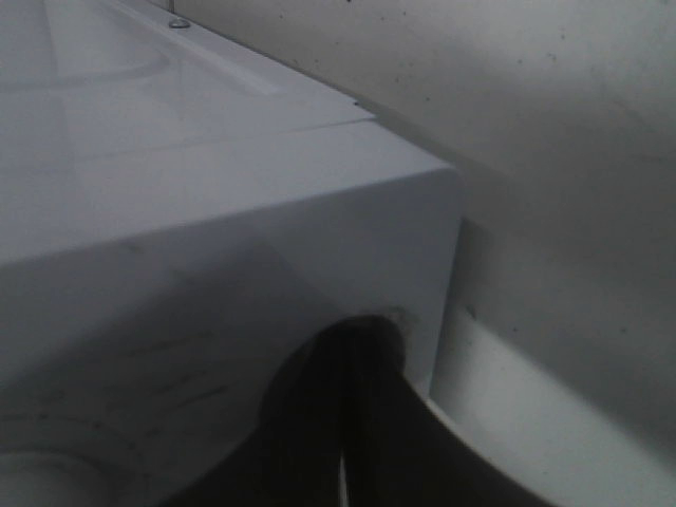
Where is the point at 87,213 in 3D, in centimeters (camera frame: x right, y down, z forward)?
(-3.5, -0.3, 7.4)

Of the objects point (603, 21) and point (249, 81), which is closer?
point (603, 21)

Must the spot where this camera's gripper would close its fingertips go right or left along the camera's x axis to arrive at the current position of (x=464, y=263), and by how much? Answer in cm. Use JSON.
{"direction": "right", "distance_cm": 3.2}

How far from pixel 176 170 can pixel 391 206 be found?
3.7 cm

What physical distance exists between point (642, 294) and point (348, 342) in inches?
2.13

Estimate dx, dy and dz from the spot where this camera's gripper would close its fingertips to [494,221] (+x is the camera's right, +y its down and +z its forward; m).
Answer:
(0.036, -0.034, 0.003)

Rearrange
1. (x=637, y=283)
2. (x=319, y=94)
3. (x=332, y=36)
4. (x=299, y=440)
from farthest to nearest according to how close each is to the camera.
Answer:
(x=332, y=36) > (x=319, y=94) > (x=637, y=283) > (x=299, y=440)

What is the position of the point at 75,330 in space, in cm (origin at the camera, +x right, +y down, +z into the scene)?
(-3.5, 1.3, 7.1)

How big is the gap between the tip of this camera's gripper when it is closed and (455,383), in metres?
0.044

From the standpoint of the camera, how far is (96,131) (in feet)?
0.334

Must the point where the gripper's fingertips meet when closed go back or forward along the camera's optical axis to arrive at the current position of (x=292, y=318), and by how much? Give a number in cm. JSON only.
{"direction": "back", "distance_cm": 3.0}

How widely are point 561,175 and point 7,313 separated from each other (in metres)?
0.096

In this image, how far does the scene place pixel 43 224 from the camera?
70 mm

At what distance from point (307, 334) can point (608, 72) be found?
0.230ft

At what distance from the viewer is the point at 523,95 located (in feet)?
0.360

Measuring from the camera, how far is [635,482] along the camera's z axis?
0.346 ft

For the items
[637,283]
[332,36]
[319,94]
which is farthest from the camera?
[332,36]

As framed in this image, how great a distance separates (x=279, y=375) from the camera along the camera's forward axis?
0.094 meters

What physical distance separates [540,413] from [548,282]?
1.29 inches

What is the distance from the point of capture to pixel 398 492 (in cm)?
6.1

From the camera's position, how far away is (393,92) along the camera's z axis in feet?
0.480

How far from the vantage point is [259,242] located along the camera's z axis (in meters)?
0.081

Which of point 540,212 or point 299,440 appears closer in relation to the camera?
point 299,440

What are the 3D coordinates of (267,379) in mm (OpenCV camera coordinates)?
(-12, 26, 93)

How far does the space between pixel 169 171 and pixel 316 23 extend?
107mm

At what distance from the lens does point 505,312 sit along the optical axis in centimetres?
12.6

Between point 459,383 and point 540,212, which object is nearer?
point 540,212
